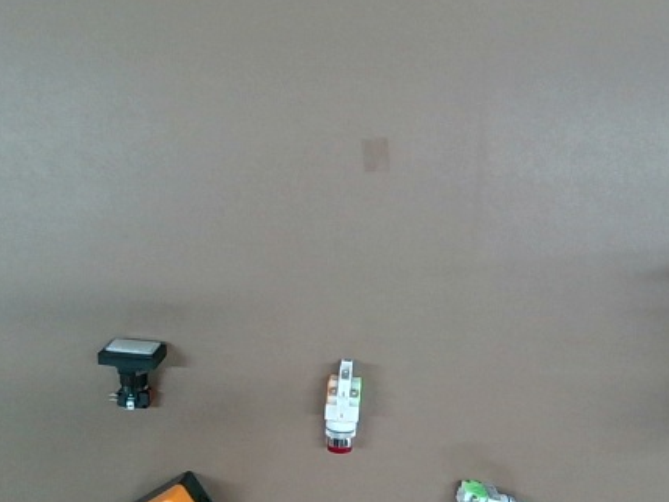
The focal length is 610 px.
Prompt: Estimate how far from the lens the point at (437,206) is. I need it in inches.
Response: The camera is separated from the point at (437,206) by 21.7 in.

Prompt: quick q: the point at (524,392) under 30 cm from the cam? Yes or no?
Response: No

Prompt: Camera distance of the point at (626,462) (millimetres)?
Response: Relative to the camera, the point at (626,462) sits at a depth of 556 mm.

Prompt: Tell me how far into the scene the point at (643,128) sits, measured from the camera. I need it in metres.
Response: The camera is separated from the point at (643,128) by 0.538 m.

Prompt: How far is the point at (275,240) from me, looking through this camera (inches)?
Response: The point at (275,240) is at a depth of 22.1 in.

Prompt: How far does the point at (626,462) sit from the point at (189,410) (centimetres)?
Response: distance from the point at (189,410) to the point at (626,462) is roughly 42.8 cm

